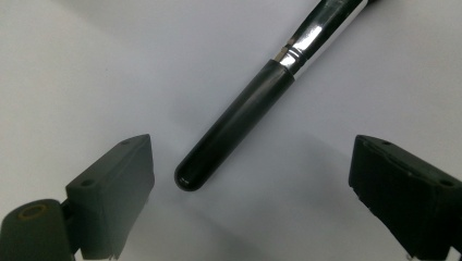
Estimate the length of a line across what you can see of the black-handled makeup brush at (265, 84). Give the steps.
Physical size ≈ 1.6 cm
Edges: (256, 75), (279, 97)
Apparent size = sqrt((279 - 256)^2 + (97 - 75)^2) = 32 px
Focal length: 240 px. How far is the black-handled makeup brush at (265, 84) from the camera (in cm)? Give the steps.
Distance from the camera = focal length * physical size / apparent size = 240 * 1.6 / 32 = 12.0 cm
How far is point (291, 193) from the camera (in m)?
0.13
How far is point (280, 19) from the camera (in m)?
0.13
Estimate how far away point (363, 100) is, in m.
0.13
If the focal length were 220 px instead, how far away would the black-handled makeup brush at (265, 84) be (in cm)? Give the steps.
Distance from the camera = focal length * physical size / apparent size = 220 * 1.6 / 32 = 11.0 cm
